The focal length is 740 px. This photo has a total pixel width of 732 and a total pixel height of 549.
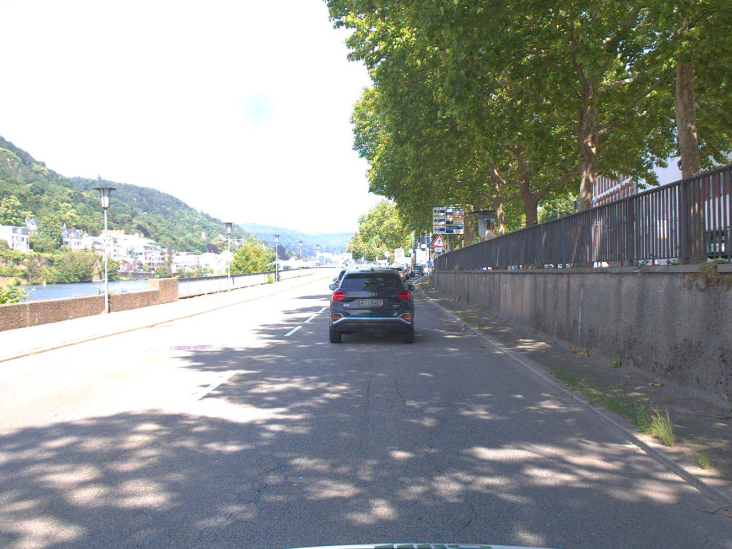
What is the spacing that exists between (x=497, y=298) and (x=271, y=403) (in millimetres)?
15042

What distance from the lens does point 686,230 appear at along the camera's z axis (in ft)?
29.2

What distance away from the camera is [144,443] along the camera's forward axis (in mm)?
6571

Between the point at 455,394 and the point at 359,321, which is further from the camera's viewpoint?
the point at 359,321

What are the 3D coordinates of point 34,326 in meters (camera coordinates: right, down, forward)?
(-9.16, 1.37, 20.84)

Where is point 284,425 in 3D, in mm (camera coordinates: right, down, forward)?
(-820, 1444, 7459)

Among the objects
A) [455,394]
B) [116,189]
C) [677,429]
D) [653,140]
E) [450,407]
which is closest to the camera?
[677,429]

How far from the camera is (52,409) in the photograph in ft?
27.8

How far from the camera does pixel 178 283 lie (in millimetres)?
35389

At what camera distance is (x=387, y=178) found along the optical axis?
158ft

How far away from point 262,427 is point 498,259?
1733 centimetres

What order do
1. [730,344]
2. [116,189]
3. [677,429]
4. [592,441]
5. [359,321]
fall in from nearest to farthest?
[677,429] → [592,441] → [730,344] → [359,321] → [116,189]

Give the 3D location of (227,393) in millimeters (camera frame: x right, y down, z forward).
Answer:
(-1703, 1386, 9145)

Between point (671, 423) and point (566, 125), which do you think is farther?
point (566, 125)

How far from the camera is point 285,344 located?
15.1m

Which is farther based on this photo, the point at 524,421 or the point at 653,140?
the point at 653,140

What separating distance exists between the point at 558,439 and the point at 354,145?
42.8 meters

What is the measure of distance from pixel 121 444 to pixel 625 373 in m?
6.67

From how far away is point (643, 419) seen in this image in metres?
6.76

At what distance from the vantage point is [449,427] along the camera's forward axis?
7183mm

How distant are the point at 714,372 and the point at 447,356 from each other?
576cm

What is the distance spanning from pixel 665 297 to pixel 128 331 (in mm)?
14602

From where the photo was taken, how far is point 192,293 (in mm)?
39093
